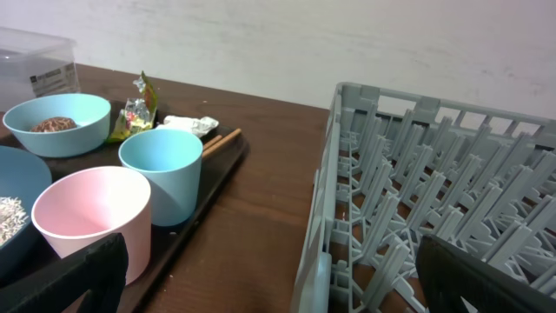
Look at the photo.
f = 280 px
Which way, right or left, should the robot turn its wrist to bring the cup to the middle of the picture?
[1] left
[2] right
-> 1
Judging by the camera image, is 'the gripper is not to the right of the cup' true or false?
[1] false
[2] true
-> 1
